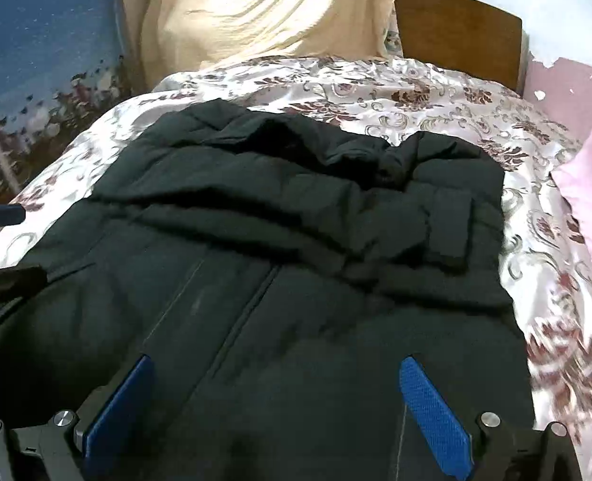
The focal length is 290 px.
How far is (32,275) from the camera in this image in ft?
0.378

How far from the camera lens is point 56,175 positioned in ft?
1.268

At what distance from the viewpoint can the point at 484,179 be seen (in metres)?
0.295

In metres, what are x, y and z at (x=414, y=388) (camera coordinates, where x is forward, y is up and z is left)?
(0.094, -0.054, -0.046)

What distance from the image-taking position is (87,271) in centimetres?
22.6

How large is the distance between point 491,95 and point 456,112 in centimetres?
34.0

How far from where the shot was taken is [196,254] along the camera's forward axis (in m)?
0.244

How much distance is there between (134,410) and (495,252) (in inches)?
12.16

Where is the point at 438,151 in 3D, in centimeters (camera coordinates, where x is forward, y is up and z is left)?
(32.7, 11.5, -17.9)

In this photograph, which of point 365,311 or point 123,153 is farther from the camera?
point 123,153

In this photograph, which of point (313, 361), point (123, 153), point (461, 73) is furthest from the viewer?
point (461, 73)

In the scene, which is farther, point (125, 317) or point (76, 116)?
point (76, 116)

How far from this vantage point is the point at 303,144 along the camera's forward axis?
29.6 cm

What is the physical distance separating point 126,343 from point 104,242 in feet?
0.473

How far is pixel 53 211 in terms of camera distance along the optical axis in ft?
1.047

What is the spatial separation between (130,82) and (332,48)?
96.3cm

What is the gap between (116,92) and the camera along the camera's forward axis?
3.311ft

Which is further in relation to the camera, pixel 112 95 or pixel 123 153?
pixel 112 95

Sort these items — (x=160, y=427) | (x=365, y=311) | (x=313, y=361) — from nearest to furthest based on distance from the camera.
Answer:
(x=160, y=427) < (x=313, y=361) < (x=365, y=311)

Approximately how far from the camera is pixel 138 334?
0.179 metres

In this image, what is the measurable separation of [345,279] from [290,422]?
0.123 metres

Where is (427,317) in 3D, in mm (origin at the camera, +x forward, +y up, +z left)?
(211, -59, -106)

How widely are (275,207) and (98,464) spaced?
213mm
